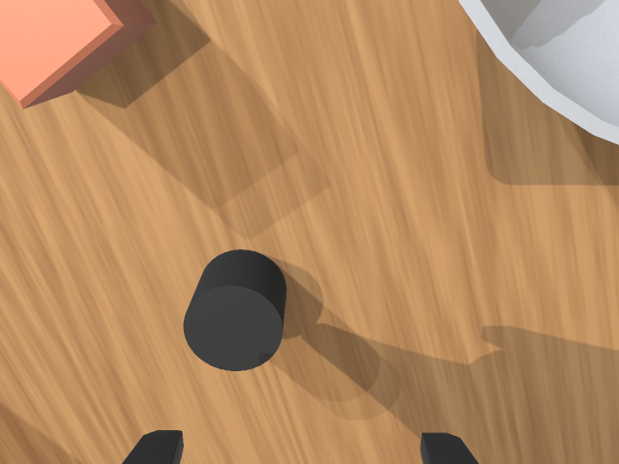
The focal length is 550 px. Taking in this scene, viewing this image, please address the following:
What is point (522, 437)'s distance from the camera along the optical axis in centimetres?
18.2

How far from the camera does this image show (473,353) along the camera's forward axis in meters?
0.170

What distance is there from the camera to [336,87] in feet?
0.460

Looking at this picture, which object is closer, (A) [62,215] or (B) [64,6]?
(B) [64,6]

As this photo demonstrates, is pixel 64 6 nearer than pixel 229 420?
Yes

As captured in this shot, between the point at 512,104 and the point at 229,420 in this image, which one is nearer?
the point at 512,104

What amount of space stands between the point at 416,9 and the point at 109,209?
9.6cm

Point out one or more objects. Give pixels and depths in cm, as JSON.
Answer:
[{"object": "cap", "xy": [237, 311], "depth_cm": 13.9}, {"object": "cube", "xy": [63, 43], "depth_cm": 11.0}]

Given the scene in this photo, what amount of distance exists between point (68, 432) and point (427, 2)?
0.555 feet

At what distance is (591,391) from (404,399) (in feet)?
0.192

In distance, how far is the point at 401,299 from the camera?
0.163 metres

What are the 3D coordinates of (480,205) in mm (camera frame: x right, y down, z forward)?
(47, -7, 152)

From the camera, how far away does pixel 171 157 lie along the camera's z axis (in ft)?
0.483

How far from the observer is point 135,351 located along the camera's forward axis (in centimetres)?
17.0

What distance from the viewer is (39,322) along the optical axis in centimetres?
16.7

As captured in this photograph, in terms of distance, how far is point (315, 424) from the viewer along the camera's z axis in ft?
0.592

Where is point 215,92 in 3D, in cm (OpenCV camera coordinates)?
(-2.4, -3.5, 14.1)

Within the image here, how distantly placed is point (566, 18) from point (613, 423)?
0.130 metres
